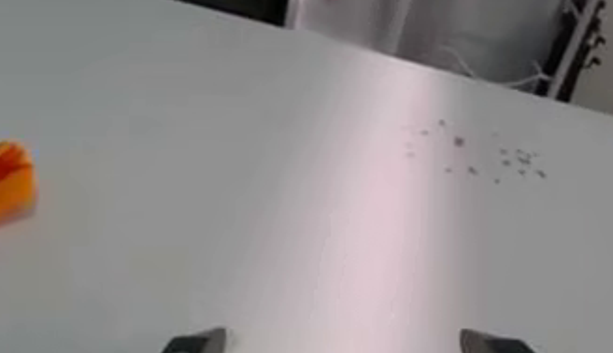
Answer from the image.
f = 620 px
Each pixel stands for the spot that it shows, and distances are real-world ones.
Straight-line distance, the spot at pixel (27,226) to the spot at pixel (4,264)?

The real-world distance between the spot at pixel (27,226) and the spot at pixel (4,264) is approximately 0.031 m.

depth of the spot at pixel (400,258)

The range from the camera to the spot at pixel (400,258) is 0.368 m.

Say whether the spot at pixel (23,28) is located less than 1 m from the camera that shot this. Reply YES or NO.

YES

How far do you reckon the spot at pixel (400,258) is from the spot at pixel (23,28)?

The vector from the spot at pixel (400,258) to the spot at pixel (23,28) has a length of 0.376 m.

Distance between the spot at pixel (159,88) and the spot at pixel (120,90) please

distance from the spot at pixel (159,88) to the spot at pixel (120,90) is roughly 0.030 m

camera distance: the spot at pixel (120,90) less than the spot at pixel (27,226)? Reply YES or NO.

NO

Determine whether the spot at pixel (159,88) or the spot at pixel (103,211) is closer to the camera.

Between the spot at pixel (159,88) and the spot at pixel (103,211), the one more in the foreground is the spot at pixel (103,211).

